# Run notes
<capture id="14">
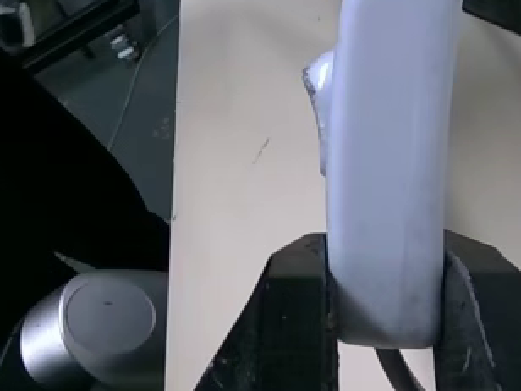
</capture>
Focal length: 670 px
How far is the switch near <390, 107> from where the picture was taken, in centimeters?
8.2 cm
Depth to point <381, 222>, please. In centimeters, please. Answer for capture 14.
8.2 cm
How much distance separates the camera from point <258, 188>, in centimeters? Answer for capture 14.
25.8 cm
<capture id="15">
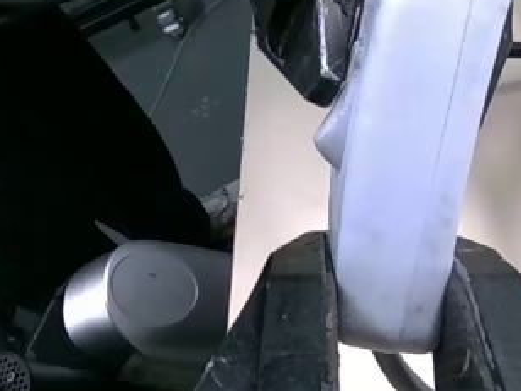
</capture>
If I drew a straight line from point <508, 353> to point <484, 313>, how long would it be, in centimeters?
0.5 cm
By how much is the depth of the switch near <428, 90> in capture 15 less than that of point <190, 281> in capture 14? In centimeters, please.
17.9 cm
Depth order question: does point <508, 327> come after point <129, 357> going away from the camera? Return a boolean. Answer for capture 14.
False
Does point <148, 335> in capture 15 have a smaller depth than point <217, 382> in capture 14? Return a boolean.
False
